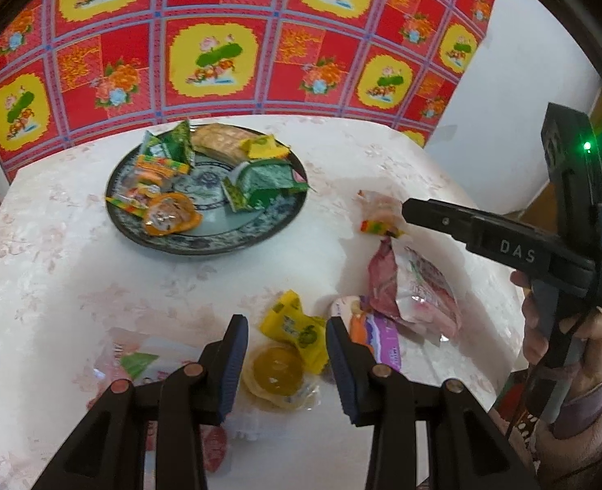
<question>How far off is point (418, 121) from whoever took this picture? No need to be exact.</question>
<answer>19 inches</answer>
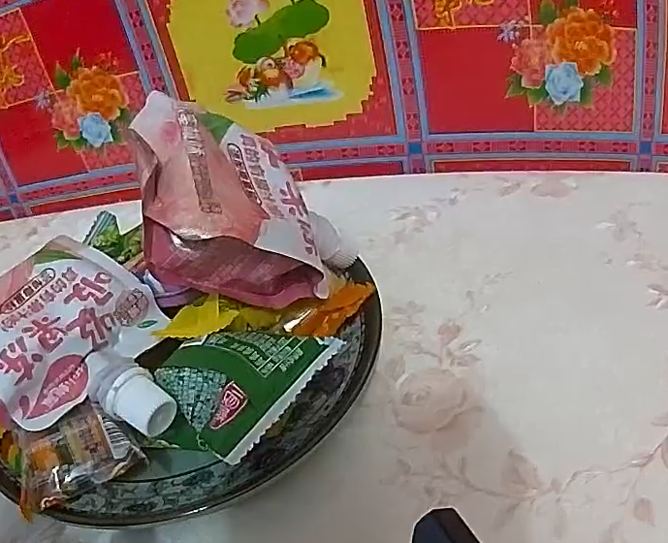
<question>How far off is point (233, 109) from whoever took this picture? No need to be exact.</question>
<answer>14 inches</answer>
